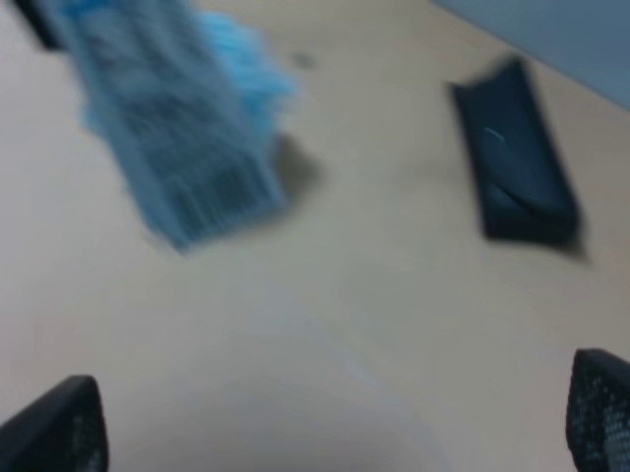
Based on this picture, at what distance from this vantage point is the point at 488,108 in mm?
494

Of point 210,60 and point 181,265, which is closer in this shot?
point 210,60

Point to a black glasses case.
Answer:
[518,153]

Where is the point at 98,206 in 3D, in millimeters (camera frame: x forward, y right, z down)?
(470, -168, -26)

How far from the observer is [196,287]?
0.438 meters

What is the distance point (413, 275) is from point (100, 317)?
0.759 feet

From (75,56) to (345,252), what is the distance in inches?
12.76

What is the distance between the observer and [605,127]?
21.93 inches

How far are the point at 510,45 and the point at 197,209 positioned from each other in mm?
512

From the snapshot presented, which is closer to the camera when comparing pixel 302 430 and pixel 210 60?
pixel 210 60

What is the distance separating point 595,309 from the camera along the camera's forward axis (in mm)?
449

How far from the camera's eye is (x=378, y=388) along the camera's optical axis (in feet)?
1.333

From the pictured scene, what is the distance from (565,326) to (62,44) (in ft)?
1.299

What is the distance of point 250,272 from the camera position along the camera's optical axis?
1.471 ft

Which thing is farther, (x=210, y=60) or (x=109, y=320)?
(x=109, y=320)

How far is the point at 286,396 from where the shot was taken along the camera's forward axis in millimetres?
400

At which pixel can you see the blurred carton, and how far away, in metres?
[177, 127], 0.169 metres

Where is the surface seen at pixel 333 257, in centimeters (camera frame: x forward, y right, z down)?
(46.1, 1.6, 1.3)

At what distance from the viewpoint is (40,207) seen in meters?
0.467
